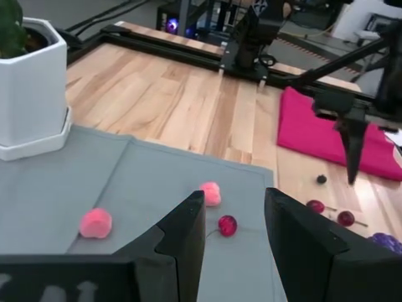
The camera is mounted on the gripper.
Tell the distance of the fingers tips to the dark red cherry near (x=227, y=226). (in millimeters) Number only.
224
